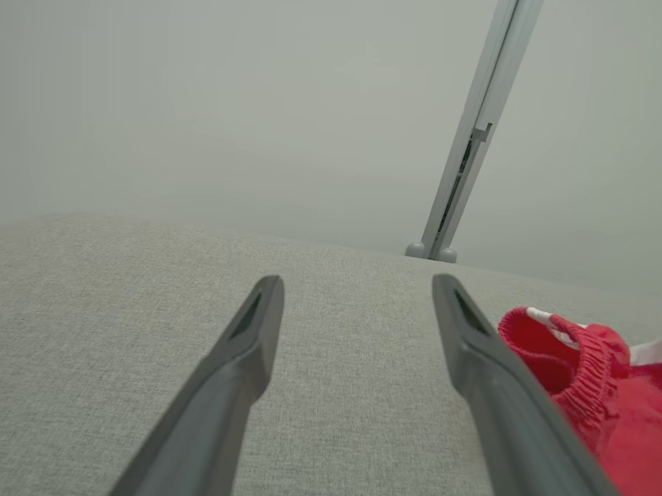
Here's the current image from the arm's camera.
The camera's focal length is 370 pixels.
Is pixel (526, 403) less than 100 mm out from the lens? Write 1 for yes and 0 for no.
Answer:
1
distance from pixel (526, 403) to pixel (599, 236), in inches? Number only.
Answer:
38
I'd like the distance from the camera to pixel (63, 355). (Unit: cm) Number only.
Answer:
24
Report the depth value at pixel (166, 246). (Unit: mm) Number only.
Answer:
385
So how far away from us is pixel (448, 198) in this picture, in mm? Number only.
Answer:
785
